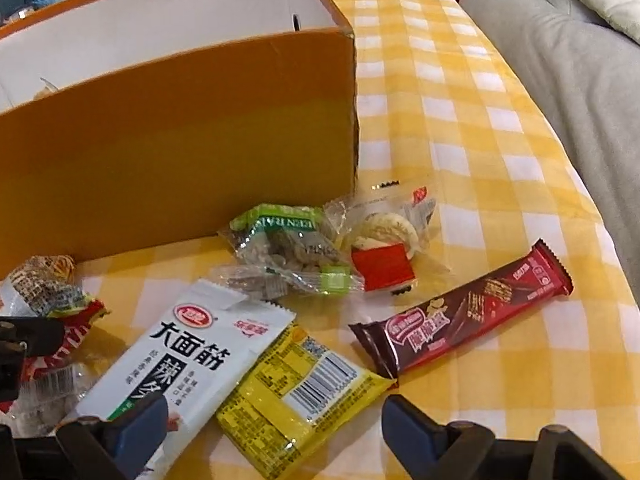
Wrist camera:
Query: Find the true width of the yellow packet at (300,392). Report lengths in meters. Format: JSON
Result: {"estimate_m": 0.057}
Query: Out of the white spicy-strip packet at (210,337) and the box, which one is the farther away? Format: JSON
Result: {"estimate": "white spicy-strip packet"}
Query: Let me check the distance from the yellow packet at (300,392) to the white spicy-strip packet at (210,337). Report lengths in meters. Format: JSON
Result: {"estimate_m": 0.050}
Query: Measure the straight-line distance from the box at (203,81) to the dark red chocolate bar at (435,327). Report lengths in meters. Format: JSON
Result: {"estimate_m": 0.151}
